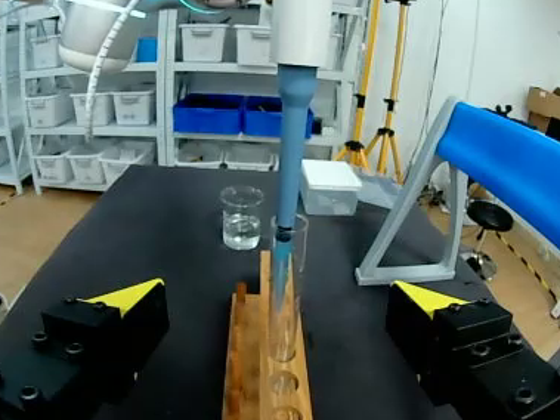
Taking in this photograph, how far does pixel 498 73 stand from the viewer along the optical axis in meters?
2.212

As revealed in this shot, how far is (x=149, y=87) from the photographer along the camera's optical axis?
2.023 metres

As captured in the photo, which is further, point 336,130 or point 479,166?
point 336,130

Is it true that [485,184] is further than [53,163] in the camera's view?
No

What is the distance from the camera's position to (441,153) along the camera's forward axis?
321mm

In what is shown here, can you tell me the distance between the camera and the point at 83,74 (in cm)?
197.4

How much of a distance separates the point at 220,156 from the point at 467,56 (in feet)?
7.479

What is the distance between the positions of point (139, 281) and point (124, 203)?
0.784ft

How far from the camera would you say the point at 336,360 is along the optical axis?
0.314m

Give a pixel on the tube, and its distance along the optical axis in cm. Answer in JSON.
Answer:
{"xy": [288, 283], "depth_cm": 18.4}

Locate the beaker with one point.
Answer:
(238, 218)

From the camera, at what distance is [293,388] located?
0.663ft

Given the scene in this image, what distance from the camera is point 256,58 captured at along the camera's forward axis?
5.232ft

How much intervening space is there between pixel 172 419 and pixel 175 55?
1.862 meters

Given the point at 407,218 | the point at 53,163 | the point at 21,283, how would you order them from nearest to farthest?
the point at 407,218 < the point at 21,283 < the point at 53,163

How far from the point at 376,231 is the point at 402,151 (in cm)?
219.9

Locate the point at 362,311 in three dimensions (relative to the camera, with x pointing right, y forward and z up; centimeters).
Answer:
(10.7, 38.2, -13.3)

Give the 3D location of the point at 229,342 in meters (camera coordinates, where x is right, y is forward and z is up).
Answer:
(-0.054, 0.314, -0.144)

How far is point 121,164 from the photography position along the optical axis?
6.048 feet
